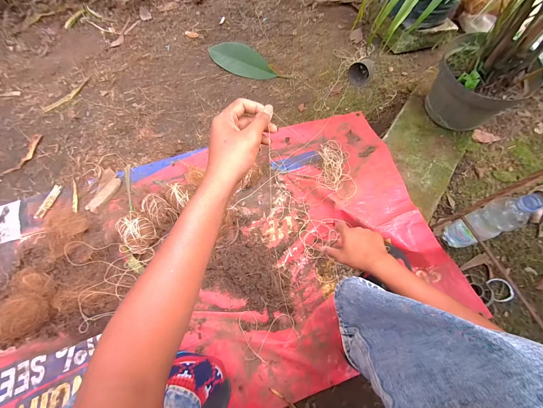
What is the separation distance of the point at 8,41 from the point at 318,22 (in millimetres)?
1244

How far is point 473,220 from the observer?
0.577 meters

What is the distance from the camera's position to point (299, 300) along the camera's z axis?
63.6 centimetres

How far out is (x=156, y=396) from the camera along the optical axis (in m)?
0.256

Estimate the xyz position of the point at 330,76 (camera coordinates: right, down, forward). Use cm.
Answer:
(21.7, -46.6, 91.3)

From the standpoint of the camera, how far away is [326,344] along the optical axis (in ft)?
1.969

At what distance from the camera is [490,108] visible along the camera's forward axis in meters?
0.612

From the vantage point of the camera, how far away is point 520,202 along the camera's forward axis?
48.2 centimetres

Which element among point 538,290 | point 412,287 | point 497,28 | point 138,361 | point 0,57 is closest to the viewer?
point 138,361

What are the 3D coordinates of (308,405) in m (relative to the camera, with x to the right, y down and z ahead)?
(0.083, 0.447, 0.554)

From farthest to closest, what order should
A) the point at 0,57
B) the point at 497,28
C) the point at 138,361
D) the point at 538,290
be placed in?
the point at 0,57, the point at 538,290, the point at 497,28, the point at 138,361

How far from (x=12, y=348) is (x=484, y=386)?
883 millimetres

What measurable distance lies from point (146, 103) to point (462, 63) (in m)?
0.967

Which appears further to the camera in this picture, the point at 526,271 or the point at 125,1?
the point at 125,1

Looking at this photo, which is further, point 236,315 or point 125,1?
point 125,1

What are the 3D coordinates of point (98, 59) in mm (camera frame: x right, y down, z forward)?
(-663, -556, 959)

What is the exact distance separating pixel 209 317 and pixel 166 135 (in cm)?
58.3

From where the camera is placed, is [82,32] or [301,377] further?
[82,32]

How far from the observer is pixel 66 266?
25.07 inches

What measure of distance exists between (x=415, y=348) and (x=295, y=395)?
40.5 cm

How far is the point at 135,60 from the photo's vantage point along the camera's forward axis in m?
0.956

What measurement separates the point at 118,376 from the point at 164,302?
0.073 metres

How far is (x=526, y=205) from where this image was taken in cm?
47.8
